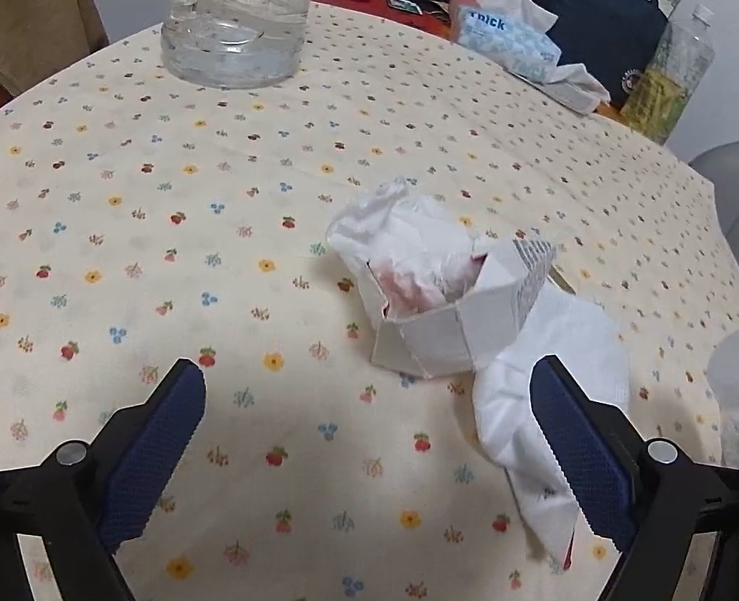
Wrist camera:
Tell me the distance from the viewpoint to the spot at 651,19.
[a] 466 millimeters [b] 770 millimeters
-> [a] 466 millimeters
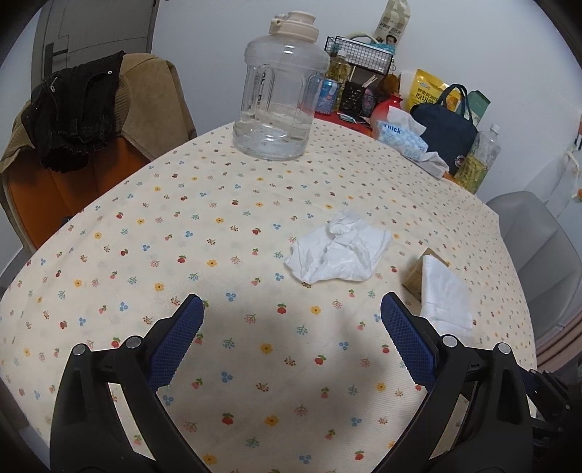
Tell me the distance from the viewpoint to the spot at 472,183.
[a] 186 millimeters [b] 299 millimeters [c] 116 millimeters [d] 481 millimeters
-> [d] 481 millimeters
